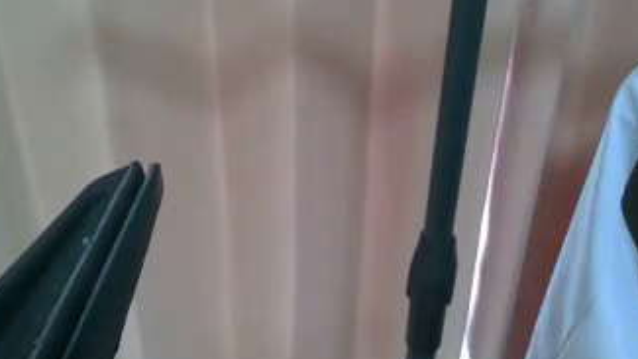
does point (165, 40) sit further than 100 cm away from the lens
no
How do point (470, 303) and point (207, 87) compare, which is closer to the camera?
point (207, 87)
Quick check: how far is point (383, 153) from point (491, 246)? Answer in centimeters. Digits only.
16.7
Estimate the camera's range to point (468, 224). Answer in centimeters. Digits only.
72.8
